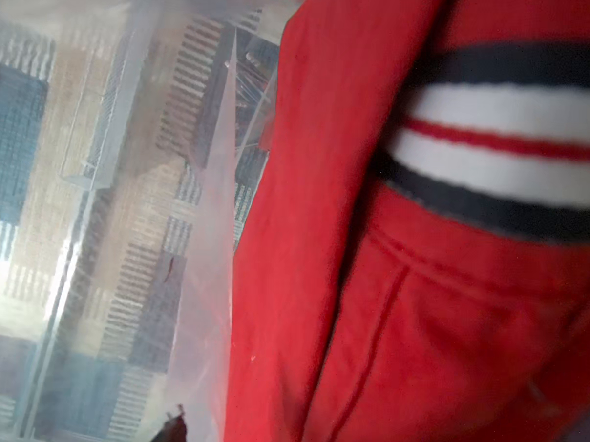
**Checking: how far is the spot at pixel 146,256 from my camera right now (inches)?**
26.8 in

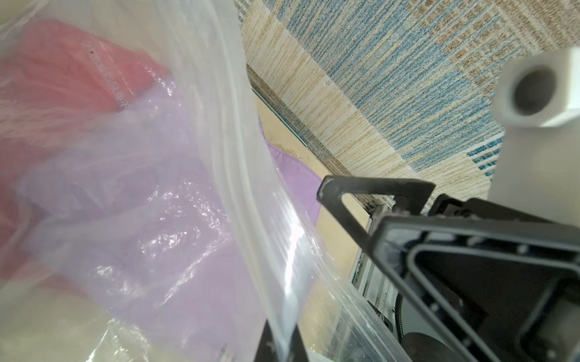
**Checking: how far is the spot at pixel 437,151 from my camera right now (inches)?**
16.9 in

